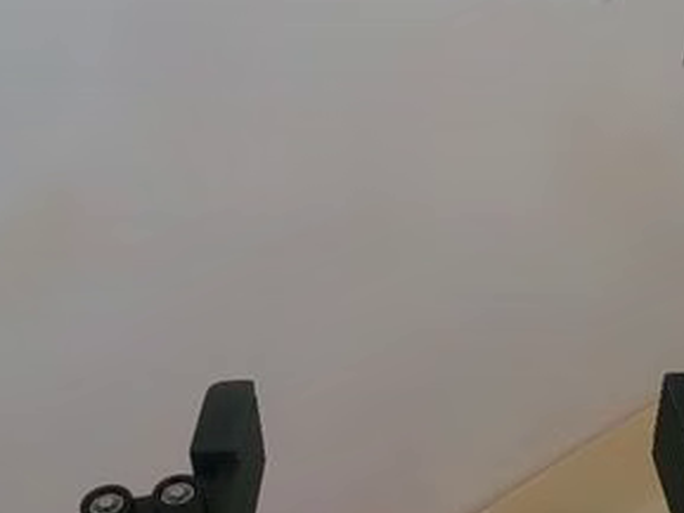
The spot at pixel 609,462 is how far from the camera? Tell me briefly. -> Relative to the camera, the spot at pixel 609,462 sits at a depth of 574 mm.
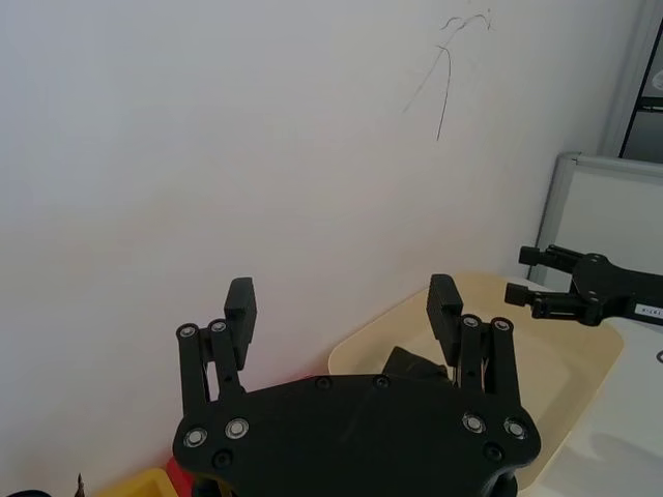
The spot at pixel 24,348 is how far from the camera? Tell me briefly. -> Relative to the camera, the spot at pixel 24,348 sits at a depth of 279 mm.
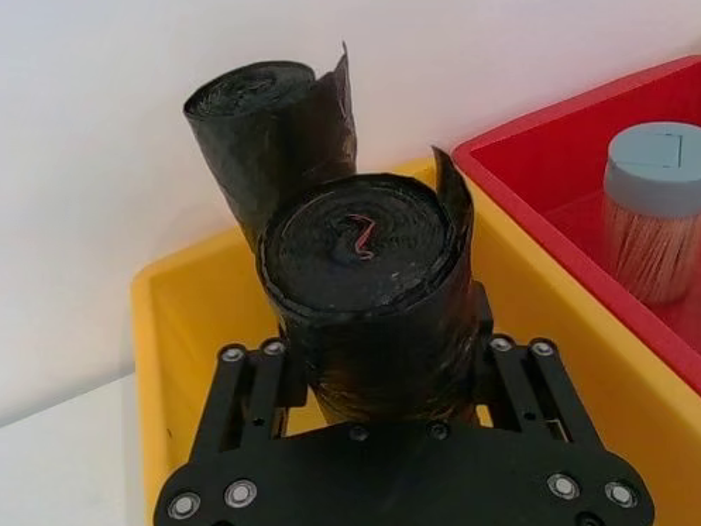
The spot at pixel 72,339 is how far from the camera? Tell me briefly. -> Relative to the camera, the spot at pixel 72,339 sits at a depth of 323 mm.
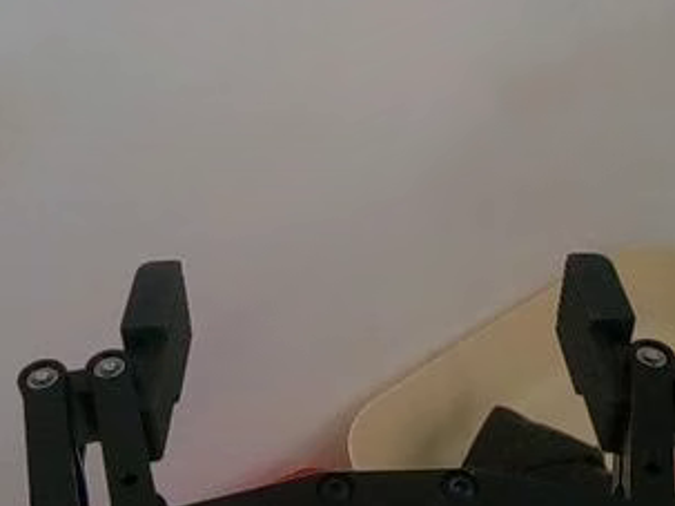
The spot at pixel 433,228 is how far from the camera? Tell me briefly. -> Relative to the camera, the spot at pixel 433,228 sits at a depth of 509 mm.
